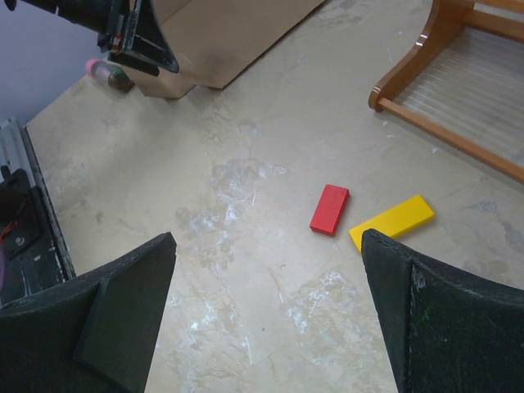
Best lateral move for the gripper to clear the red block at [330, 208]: left.
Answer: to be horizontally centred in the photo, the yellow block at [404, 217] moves left.
